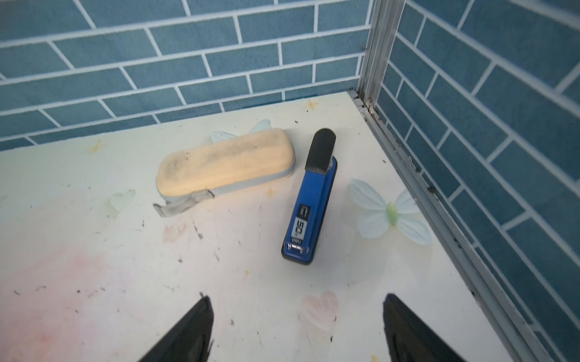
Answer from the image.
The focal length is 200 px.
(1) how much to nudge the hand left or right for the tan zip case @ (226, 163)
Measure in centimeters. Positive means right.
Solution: -8.9
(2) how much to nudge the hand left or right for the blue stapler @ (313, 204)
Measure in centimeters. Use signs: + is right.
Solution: 2.2
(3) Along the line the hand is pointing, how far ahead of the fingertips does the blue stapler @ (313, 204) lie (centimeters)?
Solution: 13.7
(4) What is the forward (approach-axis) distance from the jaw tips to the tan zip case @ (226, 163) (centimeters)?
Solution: 18.8
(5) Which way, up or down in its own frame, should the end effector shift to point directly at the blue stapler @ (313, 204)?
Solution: down
